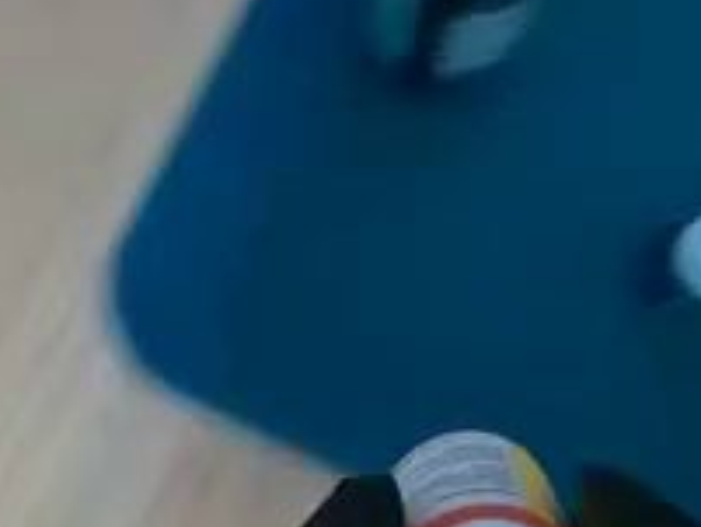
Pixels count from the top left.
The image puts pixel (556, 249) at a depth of 260 mm.
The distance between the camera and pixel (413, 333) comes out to 256 mm.
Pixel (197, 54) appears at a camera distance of 261 mm.
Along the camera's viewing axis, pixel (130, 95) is 259 mm out.
